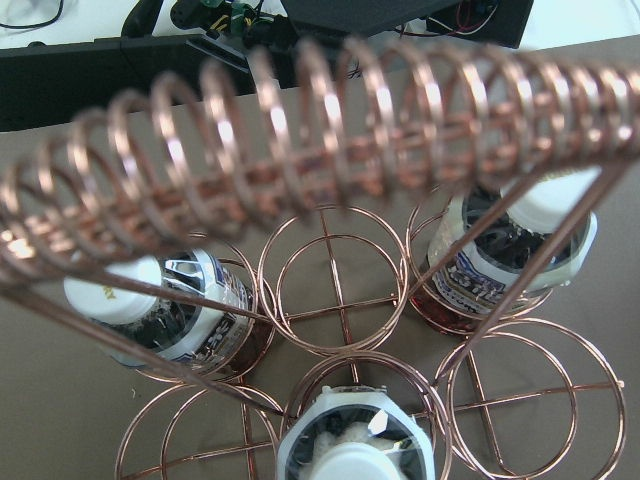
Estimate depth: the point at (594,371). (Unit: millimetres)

342 mm from the camera.

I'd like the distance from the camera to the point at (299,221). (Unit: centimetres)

Close to 40.3 cm.

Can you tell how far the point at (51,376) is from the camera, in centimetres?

37.8 cm from the camera.

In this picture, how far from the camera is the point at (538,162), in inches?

2.8 in or so.

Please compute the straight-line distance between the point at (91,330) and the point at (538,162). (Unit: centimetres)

Looks like 9.5 cm.

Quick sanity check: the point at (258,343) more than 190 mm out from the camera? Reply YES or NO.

YES

